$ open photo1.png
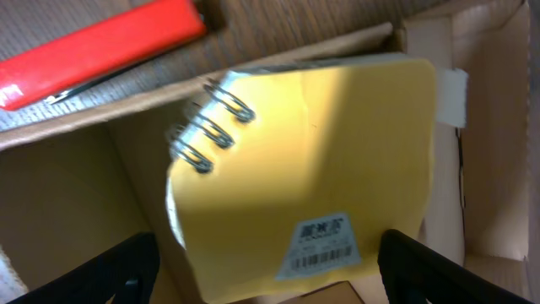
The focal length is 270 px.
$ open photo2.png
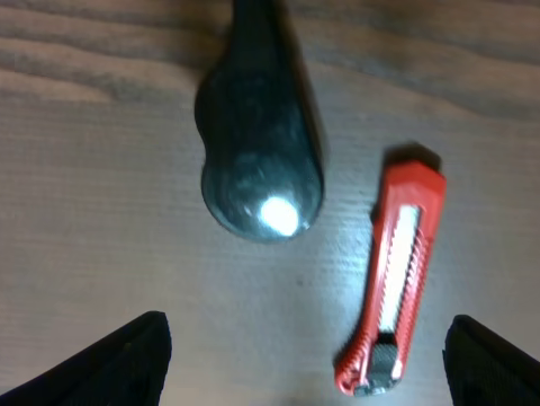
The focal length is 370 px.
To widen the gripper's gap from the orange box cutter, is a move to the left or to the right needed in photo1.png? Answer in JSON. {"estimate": "right"}
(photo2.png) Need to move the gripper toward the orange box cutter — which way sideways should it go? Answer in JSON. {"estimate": "right"}
